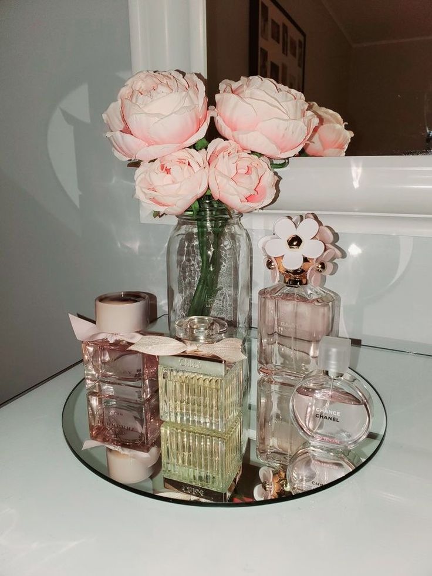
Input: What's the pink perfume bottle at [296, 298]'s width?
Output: My estimate is 8.1 cm.
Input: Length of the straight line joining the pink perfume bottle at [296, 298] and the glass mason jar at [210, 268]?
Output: About 9.4 cm.
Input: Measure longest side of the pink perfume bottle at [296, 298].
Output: Roughly 16.9 cm.
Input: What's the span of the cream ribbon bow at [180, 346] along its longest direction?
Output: I make the cream ribbon bow at [180, 346] about 9.8 cm.
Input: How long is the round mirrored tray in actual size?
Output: My estimate is 25.1 cm.
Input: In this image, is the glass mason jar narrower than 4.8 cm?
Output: no
